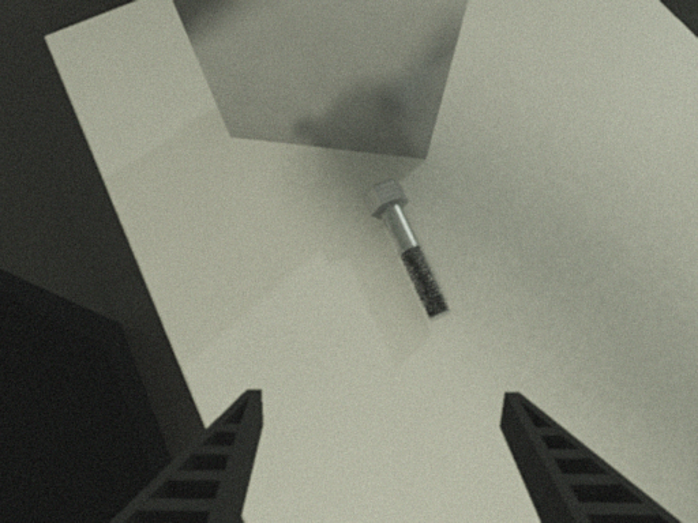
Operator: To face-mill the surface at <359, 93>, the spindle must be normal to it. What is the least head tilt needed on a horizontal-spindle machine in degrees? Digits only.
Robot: 0
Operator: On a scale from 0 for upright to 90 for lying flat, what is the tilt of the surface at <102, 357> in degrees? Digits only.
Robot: 0
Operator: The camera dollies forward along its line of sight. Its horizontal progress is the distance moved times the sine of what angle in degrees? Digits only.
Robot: 20
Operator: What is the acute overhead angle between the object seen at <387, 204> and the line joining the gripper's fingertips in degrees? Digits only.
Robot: 68
